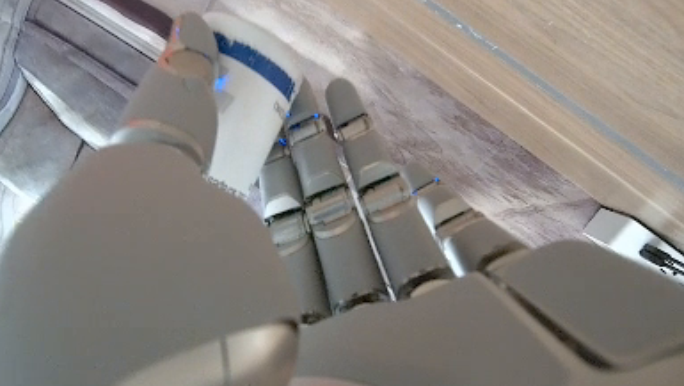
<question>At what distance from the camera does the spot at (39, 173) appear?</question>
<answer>It's about 62.9 cm away.</answer>
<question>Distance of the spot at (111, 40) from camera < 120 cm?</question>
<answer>Yes.</answer>
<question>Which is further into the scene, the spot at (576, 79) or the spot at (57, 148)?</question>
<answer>I think the spot at (57, 148).</answer>
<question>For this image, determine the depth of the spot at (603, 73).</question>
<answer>It's roughly 28.6 cm from the lens.</answer>
